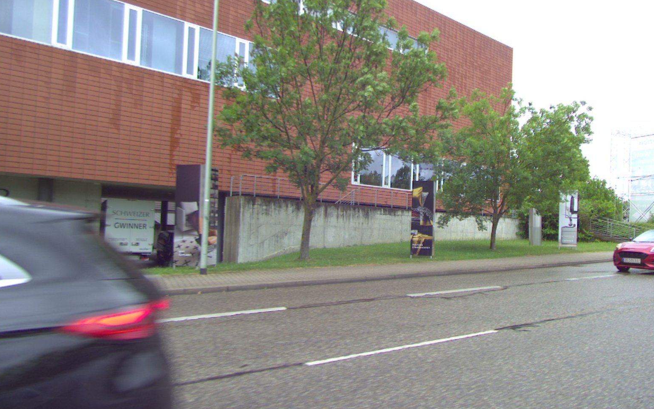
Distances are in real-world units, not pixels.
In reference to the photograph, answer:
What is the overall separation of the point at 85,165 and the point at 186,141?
14.0 feet

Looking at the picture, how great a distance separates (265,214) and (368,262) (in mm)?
7519

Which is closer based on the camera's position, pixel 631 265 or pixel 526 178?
pixel 631 265

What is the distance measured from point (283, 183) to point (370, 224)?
17.9 feet

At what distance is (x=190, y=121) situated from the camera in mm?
20580

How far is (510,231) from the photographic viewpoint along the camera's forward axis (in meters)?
31.5

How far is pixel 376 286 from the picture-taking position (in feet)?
33.7

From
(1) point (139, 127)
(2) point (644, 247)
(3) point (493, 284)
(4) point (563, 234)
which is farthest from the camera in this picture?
(4) point (563, 234)

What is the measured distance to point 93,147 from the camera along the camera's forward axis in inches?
727

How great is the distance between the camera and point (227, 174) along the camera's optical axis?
2150cm

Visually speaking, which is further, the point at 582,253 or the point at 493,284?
the point at 582,253

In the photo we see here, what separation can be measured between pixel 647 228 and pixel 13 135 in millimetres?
35526

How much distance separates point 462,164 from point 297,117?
9274 mm

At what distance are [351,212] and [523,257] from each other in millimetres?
9663

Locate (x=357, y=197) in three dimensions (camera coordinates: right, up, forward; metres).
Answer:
(1.79, 0.37, 23.82)

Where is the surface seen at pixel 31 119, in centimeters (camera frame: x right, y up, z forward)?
(-1160, 321, 1736)

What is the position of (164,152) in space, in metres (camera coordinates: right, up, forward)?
(-7.48, 2.32, 19.93)

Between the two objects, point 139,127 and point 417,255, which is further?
point 139,127

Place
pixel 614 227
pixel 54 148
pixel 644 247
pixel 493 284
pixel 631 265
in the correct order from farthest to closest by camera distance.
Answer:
pixel 614 227, pixel 54 148, pixel 631 265, pixel 644 247, pixel 493 284

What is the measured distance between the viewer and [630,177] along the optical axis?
38033mm

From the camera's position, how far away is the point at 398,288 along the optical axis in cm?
999

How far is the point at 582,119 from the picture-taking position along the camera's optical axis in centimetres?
1744

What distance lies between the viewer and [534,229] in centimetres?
2637
